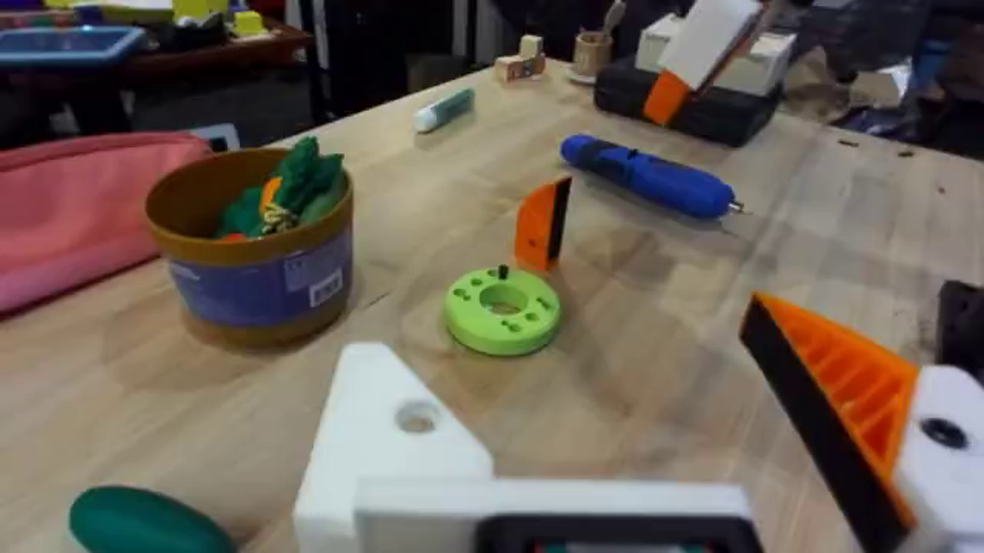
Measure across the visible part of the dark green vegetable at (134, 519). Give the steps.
Actual span ≈ 6.7 cm
Endpoints: (69, 519), (211, 519)
Apparent span = 211 - 69 = 142 px
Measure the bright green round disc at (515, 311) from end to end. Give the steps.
Actual span ≈ 8.7 cm
Endpoints: (445, 311), (560, 311)
Apparent span = 560 - 445 = 115 px
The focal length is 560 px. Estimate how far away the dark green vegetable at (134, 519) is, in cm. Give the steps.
Depth = focal length * actual span / apparent span = 560 * 6.7 / 142 = 26.4 cm
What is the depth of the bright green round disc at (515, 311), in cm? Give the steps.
Depth = focal length * actual span / apparent span = 560 * 8.7 / 115 = 42.4 cm
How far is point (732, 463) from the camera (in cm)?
34.4
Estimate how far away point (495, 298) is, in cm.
45.1
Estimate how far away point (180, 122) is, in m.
2.946
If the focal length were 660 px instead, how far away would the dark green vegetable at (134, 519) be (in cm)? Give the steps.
Depth = focal length * actual span / apparent span = 660 * 6.7 / 142 = 31.1 cm
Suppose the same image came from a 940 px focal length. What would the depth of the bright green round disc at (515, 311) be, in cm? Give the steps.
Depth = focal length * actual span / apparent span = 940 * 8.7 / 115 = 71.1 cm
